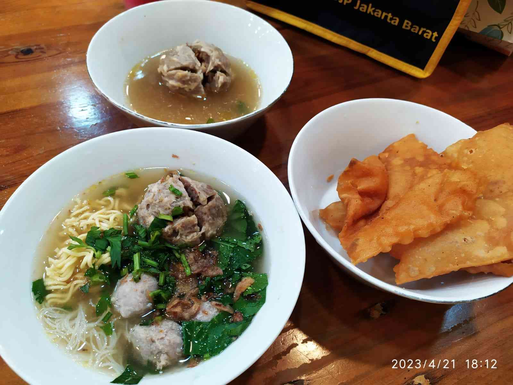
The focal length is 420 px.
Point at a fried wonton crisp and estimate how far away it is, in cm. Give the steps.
Location: (416, 214)
Edge pixels: (347, 253), (478, 179)
Apparent size = sqrt((478 - 347)**2 + (253 - 179)**2) = 150 px
True size ~ 9.3 cm
Depth = focal length * true size / apparent size = 420 * 9.3 / 150 = 26.0 cm
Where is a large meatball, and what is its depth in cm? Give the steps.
Location: (192, 205)
Edge pixels: (143, 199), (225, 221)
Apparent size = sqrt((225 - 143)**2 + (221 - 199)**2) = 85 px
True size ~ 5.5 cm
Depth = focal length * true size / apparent size = 420 * 5.5 / 85 = 27.2 cm
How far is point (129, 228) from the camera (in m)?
0.282
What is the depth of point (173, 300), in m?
0.254
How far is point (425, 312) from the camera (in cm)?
28.0
